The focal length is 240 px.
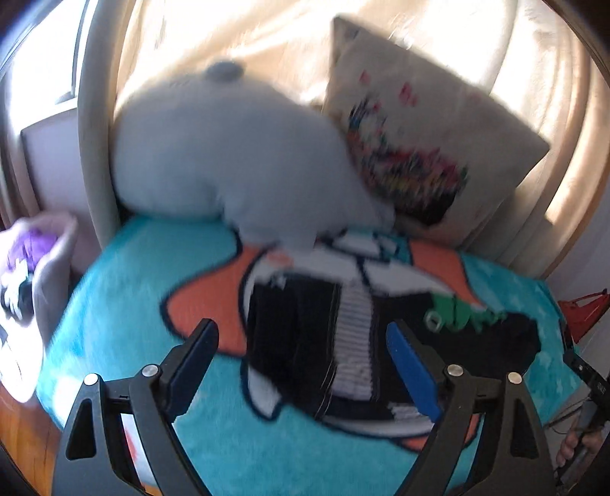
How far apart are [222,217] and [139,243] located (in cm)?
13.2

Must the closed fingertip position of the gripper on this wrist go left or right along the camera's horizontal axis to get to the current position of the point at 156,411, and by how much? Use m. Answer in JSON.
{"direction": "left", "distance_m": 0.043}

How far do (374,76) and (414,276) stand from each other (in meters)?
0.291

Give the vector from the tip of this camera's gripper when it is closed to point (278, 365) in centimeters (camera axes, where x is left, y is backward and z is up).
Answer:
(2.2, -7.2, -6.7)

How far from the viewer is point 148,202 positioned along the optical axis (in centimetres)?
31.1

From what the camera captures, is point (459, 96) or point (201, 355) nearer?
point (201, 355)

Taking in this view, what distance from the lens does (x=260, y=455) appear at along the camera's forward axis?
0.141 m

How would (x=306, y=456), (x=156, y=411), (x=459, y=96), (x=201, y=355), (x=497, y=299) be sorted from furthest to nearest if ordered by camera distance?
(x=497, y=299) → (x=459, y=96) → (x=306, y=456) → (x=201, y=355) → (x=156, y=411)

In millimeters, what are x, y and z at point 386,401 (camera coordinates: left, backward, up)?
(-83, -189, -142)

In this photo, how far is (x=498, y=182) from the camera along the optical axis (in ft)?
0.799

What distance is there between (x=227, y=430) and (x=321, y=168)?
30.9 cm

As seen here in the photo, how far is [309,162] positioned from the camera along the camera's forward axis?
0.282 m

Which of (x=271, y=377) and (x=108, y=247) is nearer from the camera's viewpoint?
(x=271, y=377)

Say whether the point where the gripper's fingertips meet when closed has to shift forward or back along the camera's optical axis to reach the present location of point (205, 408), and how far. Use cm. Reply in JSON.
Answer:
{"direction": "forward", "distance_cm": 2.8}

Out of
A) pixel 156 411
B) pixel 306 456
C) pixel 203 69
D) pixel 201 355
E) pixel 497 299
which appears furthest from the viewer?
pixel 497 299

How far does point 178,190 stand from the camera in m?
0.294

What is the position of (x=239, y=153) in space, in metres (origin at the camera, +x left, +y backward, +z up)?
(0.077, -0.258, 0.126)

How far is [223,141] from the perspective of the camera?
0.250 metres

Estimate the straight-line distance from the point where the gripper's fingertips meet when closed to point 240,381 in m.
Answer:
0.112

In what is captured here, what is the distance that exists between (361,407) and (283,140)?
304 mm

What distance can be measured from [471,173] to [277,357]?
0.333 metres

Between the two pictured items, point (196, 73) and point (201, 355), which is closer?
point (201, 355)

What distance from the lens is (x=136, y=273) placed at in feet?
0.763

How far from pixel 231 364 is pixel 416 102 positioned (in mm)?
349

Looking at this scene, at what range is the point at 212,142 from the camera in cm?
25.0

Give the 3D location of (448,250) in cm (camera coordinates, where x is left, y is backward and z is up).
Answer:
(-29.7, -41.3, 1.4)

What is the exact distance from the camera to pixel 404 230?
0.394 m
